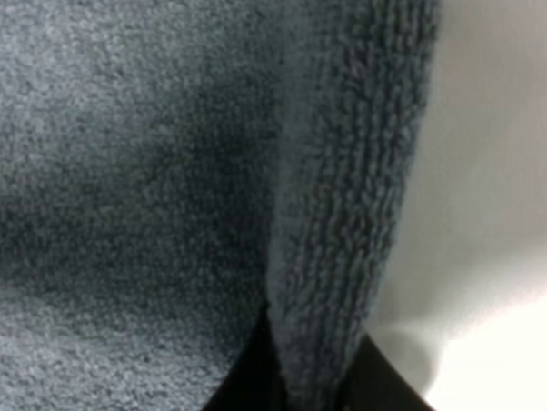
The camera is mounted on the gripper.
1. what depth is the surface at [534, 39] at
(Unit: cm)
About 11.0 centimetres from the camera.
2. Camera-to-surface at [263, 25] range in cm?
Approximately 10.7 centimetres.
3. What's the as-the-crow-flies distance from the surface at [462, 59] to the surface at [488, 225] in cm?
Roughly 3.6 centimetres in a straight line.
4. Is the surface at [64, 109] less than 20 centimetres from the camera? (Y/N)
Y
